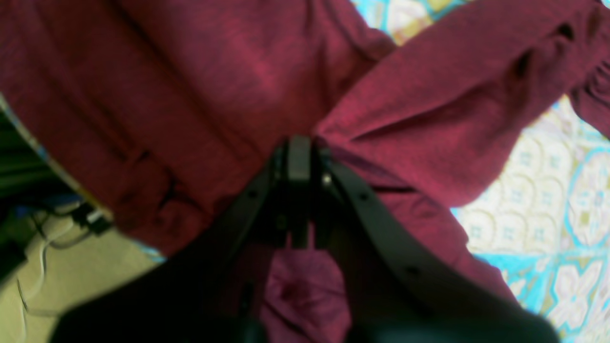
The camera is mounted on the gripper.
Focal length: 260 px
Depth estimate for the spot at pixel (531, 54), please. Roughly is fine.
About 17 cm.

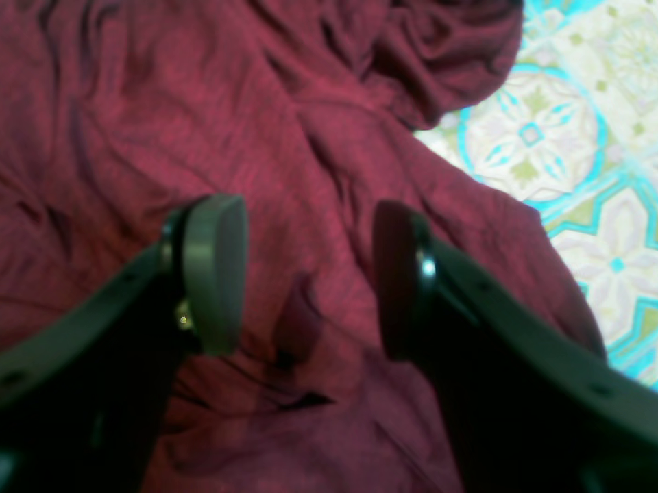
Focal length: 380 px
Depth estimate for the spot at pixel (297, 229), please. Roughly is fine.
About 18 cm.

